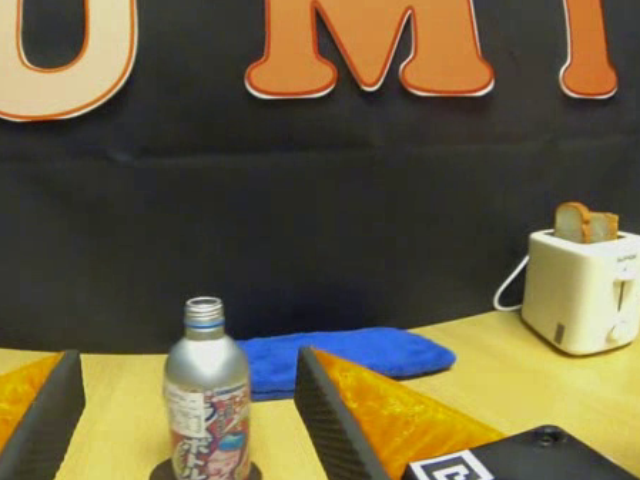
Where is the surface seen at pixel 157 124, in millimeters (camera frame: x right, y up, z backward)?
(-204, 166, -534)

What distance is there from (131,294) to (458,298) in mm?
504

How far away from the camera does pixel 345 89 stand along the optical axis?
22.86 inches

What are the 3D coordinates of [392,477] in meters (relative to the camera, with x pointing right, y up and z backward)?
(0.020, -0.058, -0.087)

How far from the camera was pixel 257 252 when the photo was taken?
0.615 meters

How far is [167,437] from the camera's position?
40.3 cm

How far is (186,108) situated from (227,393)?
0.412 metres

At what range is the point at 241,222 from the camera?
0.598m

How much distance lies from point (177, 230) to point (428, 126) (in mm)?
386

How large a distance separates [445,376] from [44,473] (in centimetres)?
52.4

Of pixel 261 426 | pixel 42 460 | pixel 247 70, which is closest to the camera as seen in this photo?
pixel 42 460

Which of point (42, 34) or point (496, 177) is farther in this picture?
point (496, 177)

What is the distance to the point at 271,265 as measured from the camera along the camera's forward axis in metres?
0.626

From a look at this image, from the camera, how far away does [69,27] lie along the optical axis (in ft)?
1.561

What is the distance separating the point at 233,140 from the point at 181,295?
0.820ft

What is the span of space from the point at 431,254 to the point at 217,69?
1.422 feet

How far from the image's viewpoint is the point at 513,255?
2.379 feet

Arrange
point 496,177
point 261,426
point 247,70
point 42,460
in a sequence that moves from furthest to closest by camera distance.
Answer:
point 496,177 > point 247,70 > point 261,426 > point 42,460

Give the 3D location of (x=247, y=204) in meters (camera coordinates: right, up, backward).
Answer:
(-0.095, 0.053, -0.592)

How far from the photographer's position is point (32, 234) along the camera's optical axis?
0.524 metres

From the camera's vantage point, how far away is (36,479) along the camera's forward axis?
0.085m

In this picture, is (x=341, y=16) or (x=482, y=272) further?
(x=482, y=272)
